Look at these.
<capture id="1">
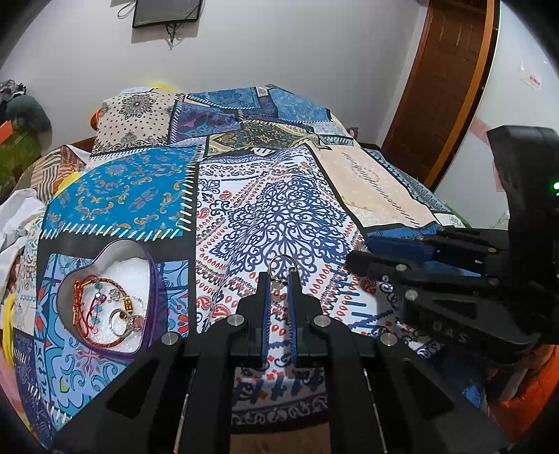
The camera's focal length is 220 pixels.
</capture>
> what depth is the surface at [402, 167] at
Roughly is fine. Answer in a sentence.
The range from the camera to the surface at [402, 167] is 177 centimetres.
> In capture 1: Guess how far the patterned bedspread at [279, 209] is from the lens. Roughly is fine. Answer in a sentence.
The patterned bedspread at [279, 209] has a depth from the camera of 19 centimetres.
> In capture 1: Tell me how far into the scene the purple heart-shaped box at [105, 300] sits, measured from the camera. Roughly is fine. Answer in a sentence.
The distance between the camera and the purple heart-shaped box at [105, 300] comes out to 11 centimetres.
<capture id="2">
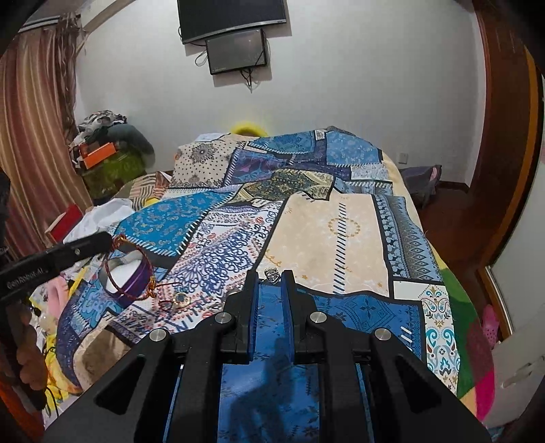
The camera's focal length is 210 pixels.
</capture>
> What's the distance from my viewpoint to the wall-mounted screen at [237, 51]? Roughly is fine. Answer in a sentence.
The distance between the camera and the wall-mounted screen at [237, 51] comes out to 100 centimetres.
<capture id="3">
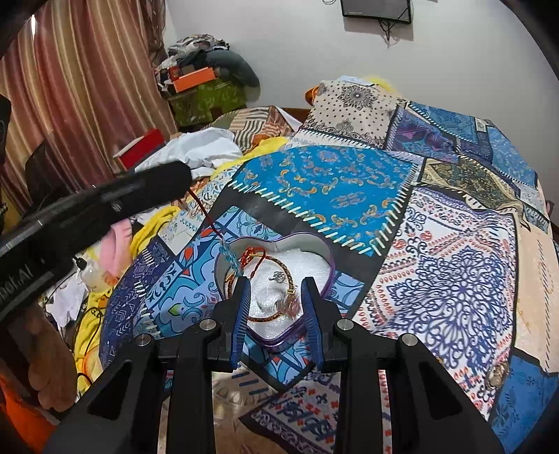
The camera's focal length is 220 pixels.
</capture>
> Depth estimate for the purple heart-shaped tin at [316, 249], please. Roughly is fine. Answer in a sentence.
The range from the camera to the purple heart-shaped tin at [316, 249] is 18 centimetres.
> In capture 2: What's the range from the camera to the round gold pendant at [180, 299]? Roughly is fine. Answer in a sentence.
The depth at the round gold pendant at [180, 299] is 22 centimetres.
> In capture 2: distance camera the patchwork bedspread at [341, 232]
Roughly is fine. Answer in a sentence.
The patchwork bedspread at [341, 232] appears at a camera distance of 31 centimetres.
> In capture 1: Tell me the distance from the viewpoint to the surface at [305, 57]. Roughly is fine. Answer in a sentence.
Along the camera's viewing axis, the surface at [305, 57] is 117 centimetres out.
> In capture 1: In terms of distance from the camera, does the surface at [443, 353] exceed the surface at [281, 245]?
No
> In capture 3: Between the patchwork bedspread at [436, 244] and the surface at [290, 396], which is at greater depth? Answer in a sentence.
Of the patchwork bedspread at [436, 244] and the surface at [290, 396], the one with the larger depth is the patchwork bedspread at [436, 244].
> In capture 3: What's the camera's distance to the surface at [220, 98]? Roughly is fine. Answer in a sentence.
From the lens, the surface at [220, 98] is about 128 centimetres away.
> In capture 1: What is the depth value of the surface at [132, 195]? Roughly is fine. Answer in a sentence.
The surface at [132, 195] has a depth from the camera of 22 centimetres.
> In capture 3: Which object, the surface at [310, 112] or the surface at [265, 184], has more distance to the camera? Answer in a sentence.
Looking at the surface at [310, 112] and the surface at [265, 184], the one further back is the surface at [310, 112].
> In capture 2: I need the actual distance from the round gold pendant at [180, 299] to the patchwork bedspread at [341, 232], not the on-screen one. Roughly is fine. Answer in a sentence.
The distance from the round gold pendant at [180, 299] to the patchwork bedspread at [341, 232] is 25 centimetres.
